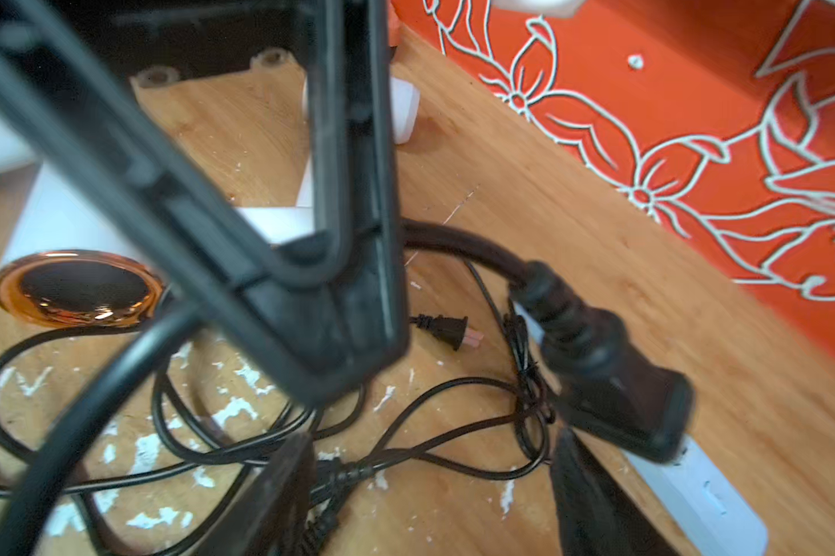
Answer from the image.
The distance between the lens and the white power strip is twenty-eight centimetres.
With respect to the gripper tips, the lateral displacement of the white power strip is twenty centimetres to the right.
